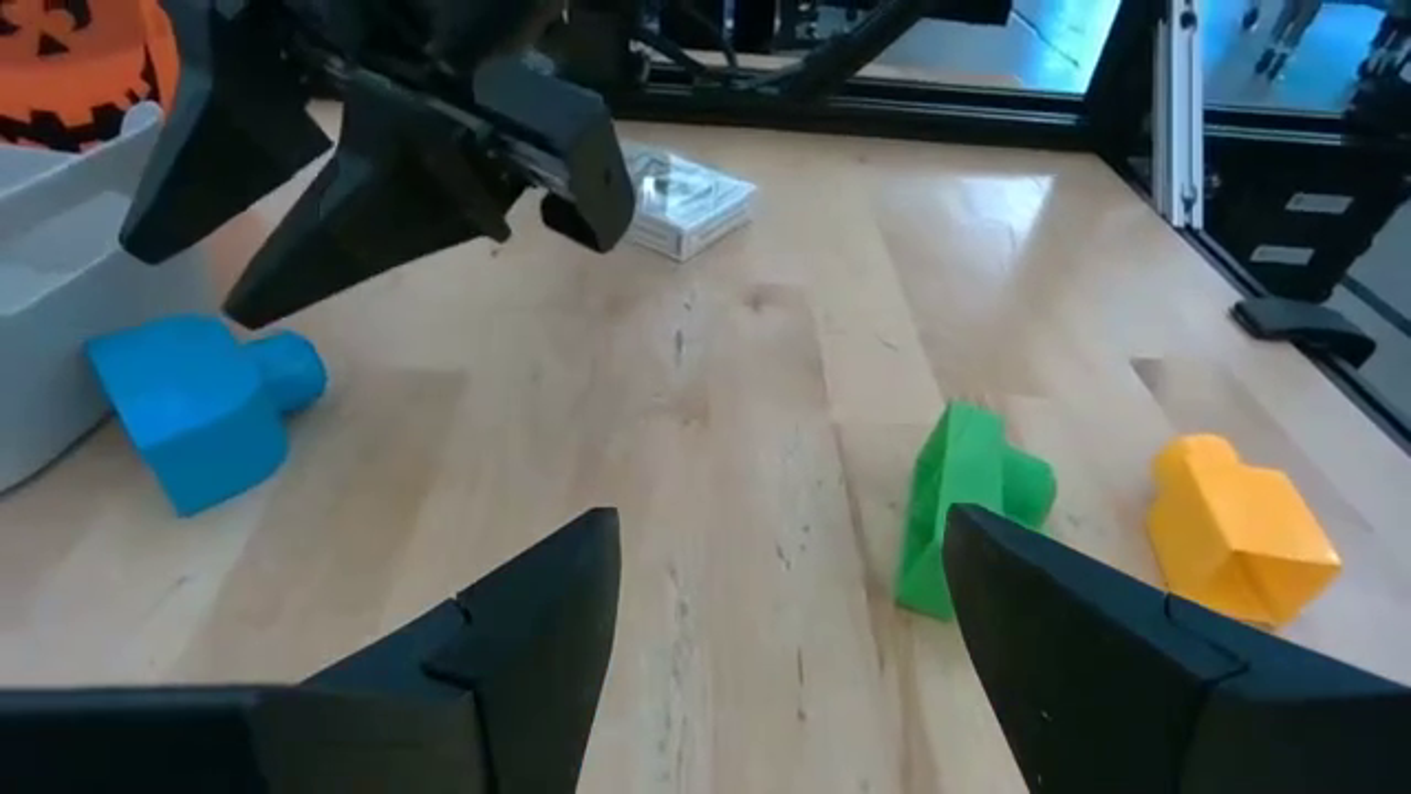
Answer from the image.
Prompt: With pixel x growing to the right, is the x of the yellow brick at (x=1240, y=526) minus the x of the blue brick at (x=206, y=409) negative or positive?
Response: positive

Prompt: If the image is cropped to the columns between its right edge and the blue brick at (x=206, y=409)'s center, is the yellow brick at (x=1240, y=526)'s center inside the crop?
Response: yes

